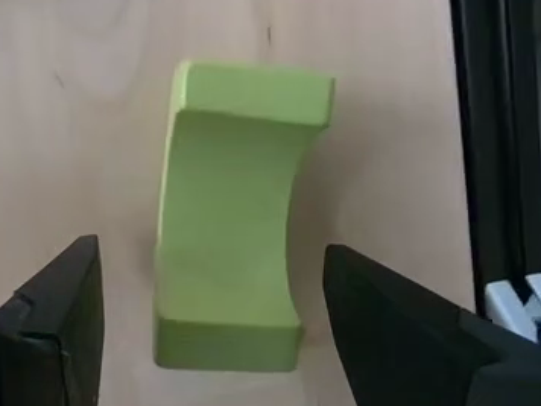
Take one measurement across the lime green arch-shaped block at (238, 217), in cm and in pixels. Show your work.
Physical span ≈ 5.9 cm
Edge pixels: (222, 370), (255, 66)
Span in pixels = sqrt((255 - 222)^2 + (370 - 66)^2) = 306 px
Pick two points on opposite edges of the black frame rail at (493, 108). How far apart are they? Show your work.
Physical span ≈ 2.0 cm
Edge pixels: (460, 111), (536, 105)
Span in pixels = sqrt((536 - 460)^2 + (111 - 105)^2) = 76 px
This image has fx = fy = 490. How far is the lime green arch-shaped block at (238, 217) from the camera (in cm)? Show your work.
Distance from the camera = focal length * physical span / span in pixels = 490 * 5.9 / 306 = 9.4 cm
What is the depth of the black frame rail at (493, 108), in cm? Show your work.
Distance from the camera = focal length * physical span / span in pixels = 490 * 2.0 / 76 = 12.9 cm
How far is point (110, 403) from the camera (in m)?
0.122
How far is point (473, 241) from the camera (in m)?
0.128
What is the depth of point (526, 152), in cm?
12.5
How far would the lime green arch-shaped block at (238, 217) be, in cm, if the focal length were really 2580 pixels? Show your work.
Distance from the camera = focal length * physical span / span in pixels = 2580 * 5.9 / 306 = 49.7 cm
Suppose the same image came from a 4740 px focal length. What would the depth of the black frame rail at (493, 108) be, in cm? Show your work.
Distance from the camera = focal length * physical span / span in pixels = 4740 * 2.0 / 76 = 124.7 cm
